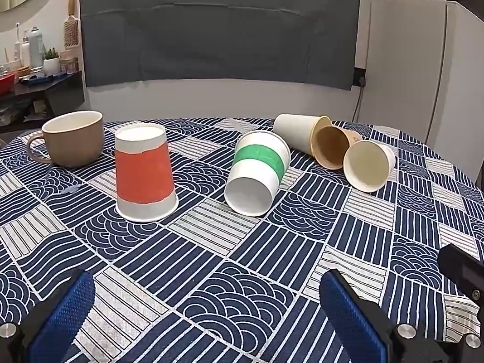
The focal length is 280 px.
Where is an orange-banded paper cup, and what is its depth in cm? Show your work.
Location: (144, 175)
Endpoints: (145, 123), (147, 221)
Size in pixels = √((147 − 145)² + (221 − 123)²) = 98 px
Actual size ≈ 10.5 cm
Depth = focal length × actual size ÷ size in pixels = 280 × 10.5 ÷ 98 = 30.0 cm
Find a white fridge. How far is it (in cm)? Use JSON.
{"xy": [421, 36], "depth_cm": 66.0}
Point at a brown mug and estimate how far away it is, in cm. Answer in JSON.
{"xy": [74, 136], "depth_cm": 36.0}
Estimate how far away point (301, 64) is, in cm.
103.2
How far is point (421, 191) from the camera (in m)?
0.372
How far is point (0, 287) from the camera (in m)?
0.201
